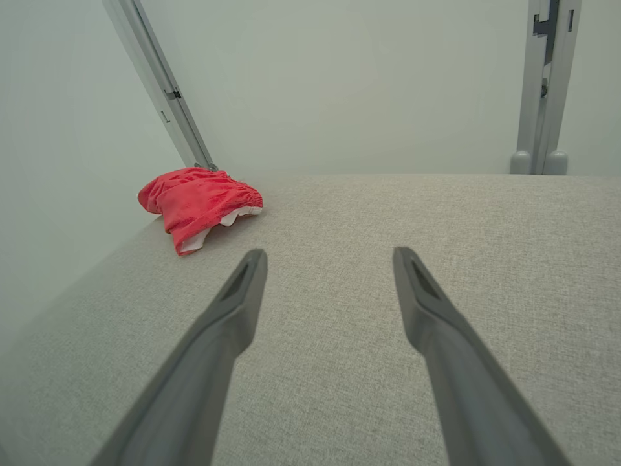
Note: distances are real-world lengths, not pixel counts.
Point column 136, row 299 lies at a distance from point column 240, row 216 of about 17.6 centimeters.
Point column 404, row 397 lies at a distance from point column 376, row 96 of about 71.9 centimeters.
Point column 583, row 273 lies at a distance from point column 513, row 158 of about 55.8 centimeters.
The distance from the camera to point column 134, row 107 is 89.9 centimeters.
In this image, the depth of point column 240, row 216 is roughly 48.2 centimeters.
Given point column 513, row 158 and point column 136, row 299, the farther one from the lens is point column 513, row 158.
Point column 404, row 397 has a depth from the camera of 21.4 centimeters.
